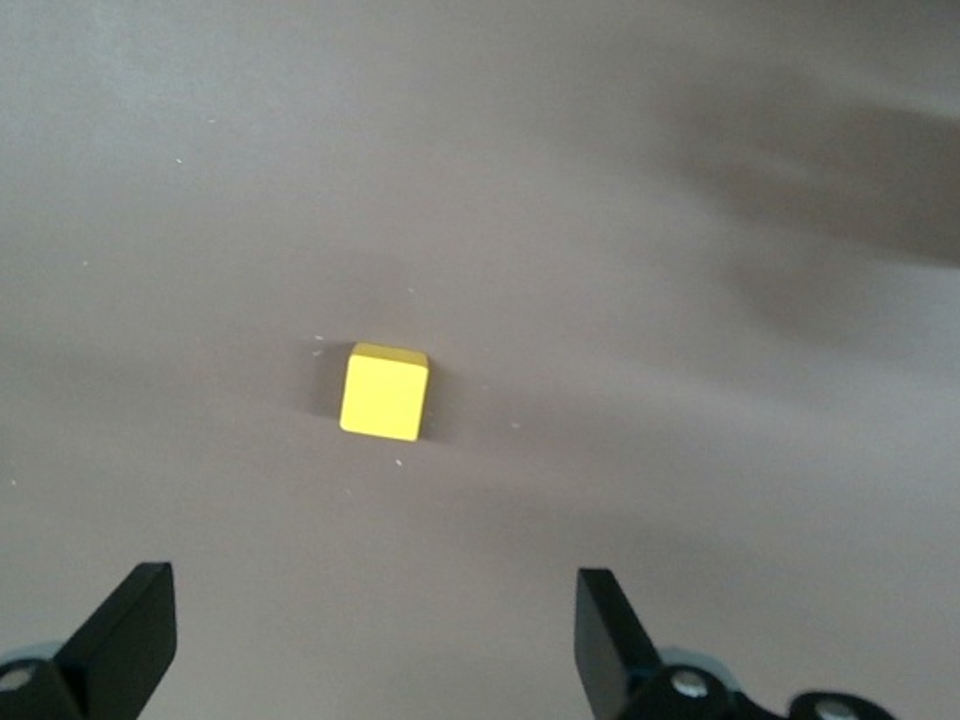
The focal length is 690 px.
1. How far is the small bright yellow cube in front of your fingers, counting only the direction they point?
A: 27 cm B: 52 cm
A
